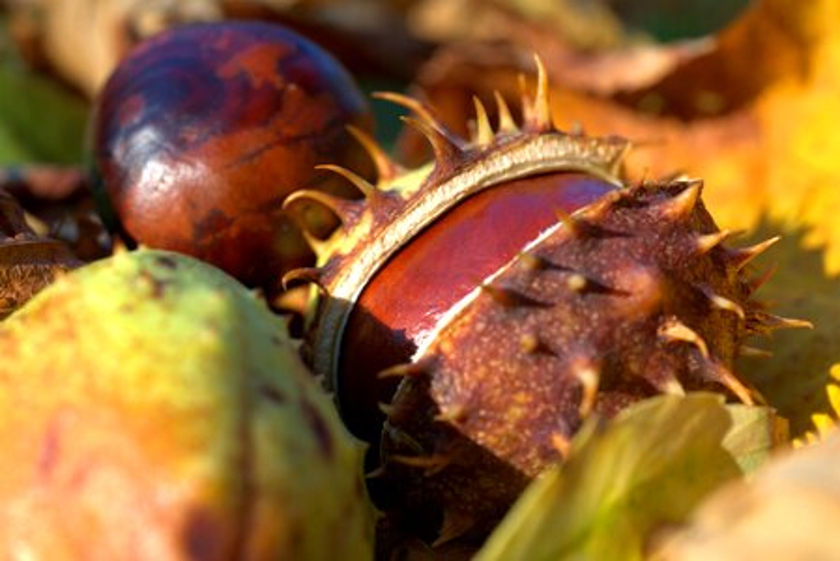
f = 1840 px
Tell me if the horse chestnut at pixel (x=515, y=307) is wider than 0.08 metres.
nope

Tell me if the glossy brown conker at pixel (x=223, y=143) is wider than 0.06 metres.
nope

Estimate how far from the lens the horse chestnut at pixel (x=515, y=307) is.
Roughly 18.4 centimetres.

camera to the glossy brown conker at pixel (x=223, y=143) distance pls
It's roughly 21.7 centimetres from the lens.

